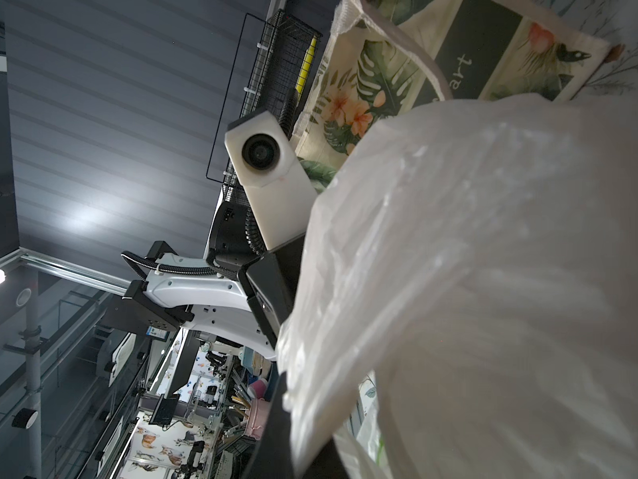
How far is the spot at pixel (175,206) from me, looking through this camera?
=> 0.730 m
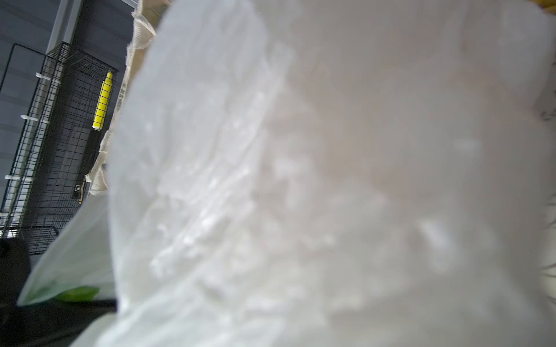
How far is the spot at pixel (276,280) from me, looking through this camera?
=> 0.074 m
